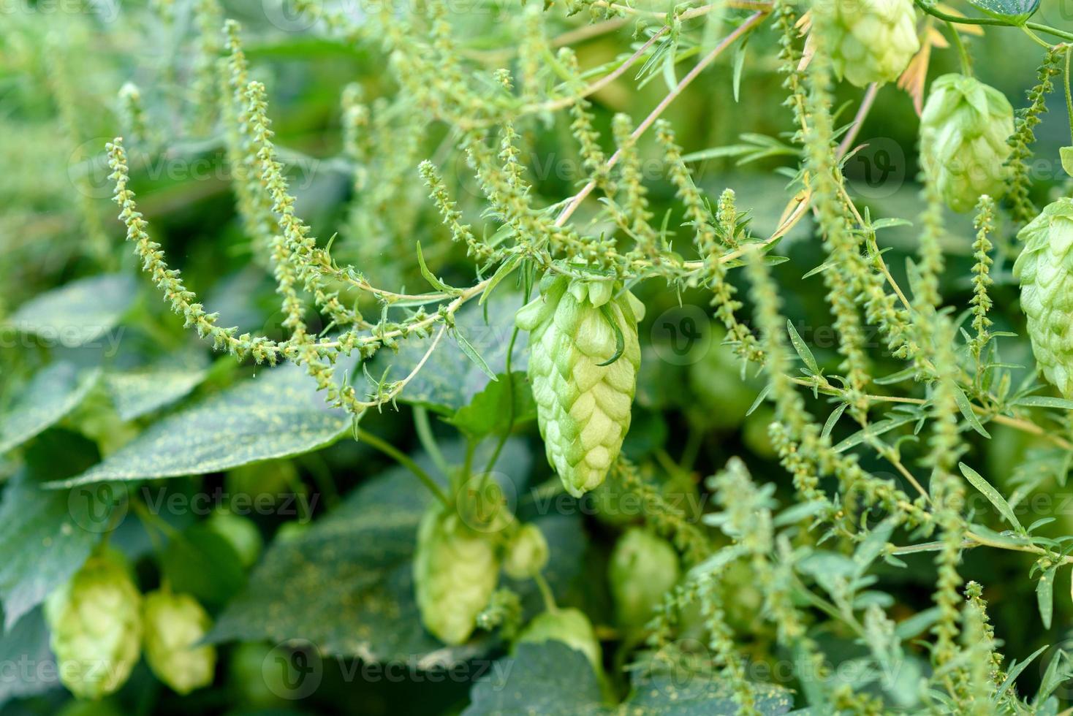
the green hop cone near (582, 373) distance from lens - 0.245 metres
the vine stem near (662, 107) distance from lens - 0.251 metres
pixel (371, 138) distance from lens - 0.367 metres
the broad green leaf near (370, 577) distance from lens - 0.357 metres
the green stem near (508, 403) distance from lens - 0.292 metres
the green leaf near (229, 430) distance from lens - 0.324 metres
